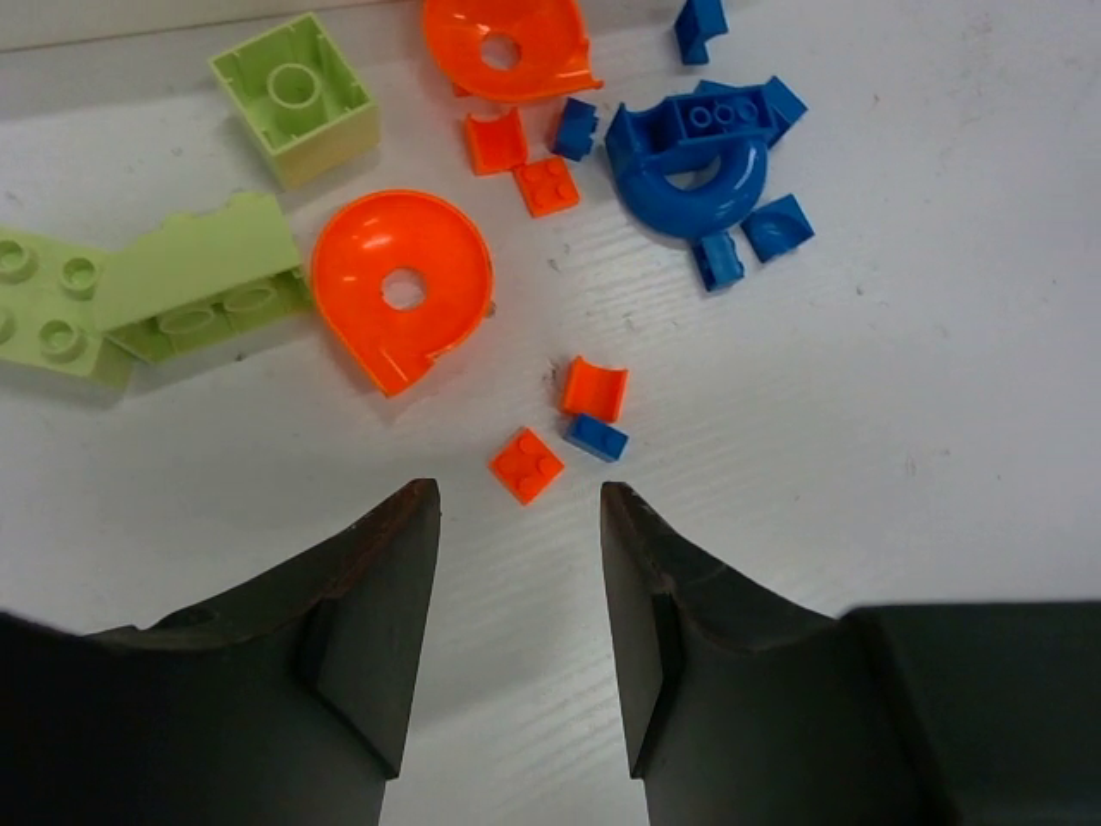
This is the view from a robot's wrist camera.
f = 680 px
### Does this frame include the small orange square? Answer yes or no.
yes

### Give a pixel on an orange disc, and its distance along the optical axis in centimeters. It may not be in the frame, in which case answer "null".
399,286, 19.2 centimeters

